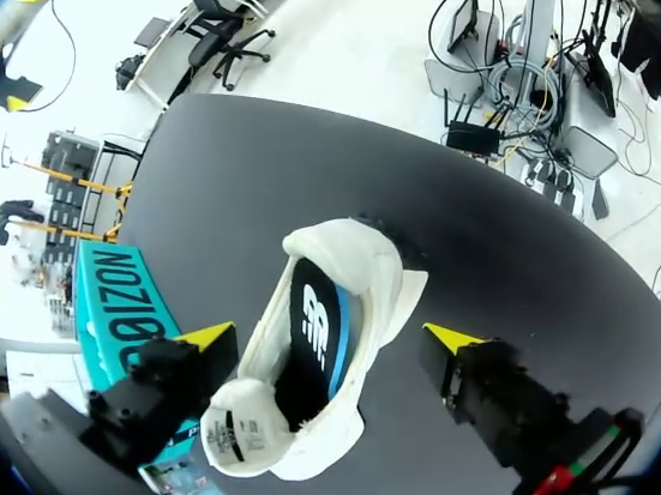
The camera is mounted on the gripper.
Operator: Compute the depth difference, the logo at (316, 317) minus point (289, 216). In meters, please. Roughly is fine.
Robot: About -0.12 meters
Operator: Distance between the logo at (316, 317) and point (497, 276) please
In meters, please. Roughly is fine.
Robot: About 0.15 meters
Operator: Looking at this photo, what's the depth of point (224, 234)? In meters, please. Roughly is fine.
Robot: About 0.32 meters
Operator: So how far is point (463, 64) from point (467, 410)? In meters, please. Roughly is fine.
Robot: About 0.93 meters
